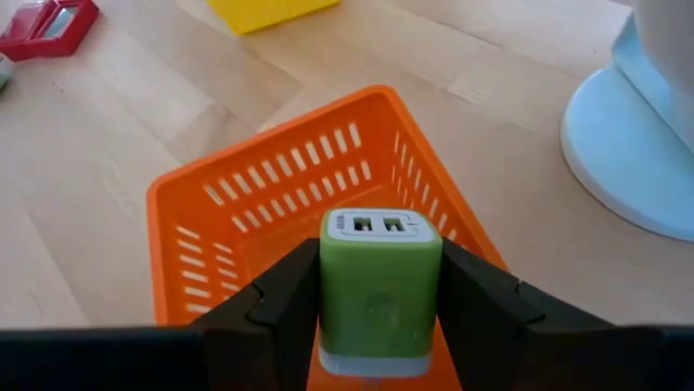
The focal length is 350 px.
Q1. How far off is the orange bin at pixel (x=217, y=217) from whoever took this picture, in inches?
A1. 6.6 in

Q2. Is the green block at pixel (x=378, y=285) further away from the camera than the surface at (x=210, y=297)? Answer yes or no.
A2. no

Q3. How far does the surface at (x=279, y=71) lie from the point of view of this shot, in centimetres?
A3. 25.1 cm

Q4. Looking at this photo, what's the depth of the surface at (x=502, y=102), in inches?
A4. 8.0 in

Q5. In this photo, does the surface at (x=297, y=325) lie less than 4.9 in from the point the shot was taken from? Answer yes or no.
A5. yes

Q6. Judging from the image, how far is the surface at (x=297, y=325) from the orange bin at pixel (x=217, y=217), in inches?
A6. 4.3 in

